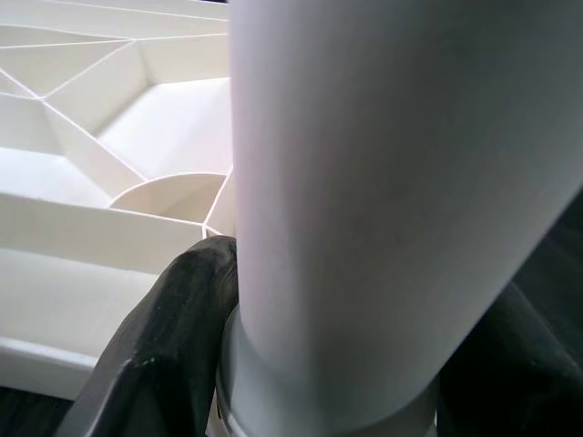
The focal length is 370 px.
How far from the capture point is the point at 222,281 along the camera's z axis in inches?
2.72

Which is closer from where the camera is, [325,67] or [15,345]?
[325,67]

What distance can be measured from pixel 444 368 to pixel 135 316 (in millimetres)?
53

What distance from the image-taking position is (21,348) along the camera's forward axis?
105mm

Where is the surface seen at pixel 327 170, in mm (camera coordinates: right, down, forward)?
(5, -5, 48)

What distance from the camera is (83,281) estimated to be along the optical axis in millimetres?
156

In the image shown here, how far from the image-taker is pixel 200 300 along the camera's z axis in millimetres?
64

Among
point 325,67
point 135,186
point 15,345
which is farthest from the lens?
point 135,186

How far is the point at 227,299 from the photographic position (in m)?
0.069

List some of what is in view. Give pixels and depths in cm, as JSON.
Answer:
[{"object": "leg", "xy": [365, 183], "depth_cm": 4.8}]

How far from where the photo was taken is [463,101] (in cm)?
4.2

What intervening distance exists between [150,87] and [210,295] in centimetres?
25.8

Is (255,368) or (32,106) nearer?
(255,368)

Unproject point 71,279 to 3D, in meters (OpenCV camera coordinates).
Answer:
(-0.092, 0.029, 0.156)

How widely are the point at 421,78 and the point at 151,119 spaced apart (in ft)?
0.777

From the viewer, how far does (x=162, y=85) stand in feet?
0.939

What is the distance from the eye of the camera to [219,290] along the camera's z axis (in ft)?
0.223
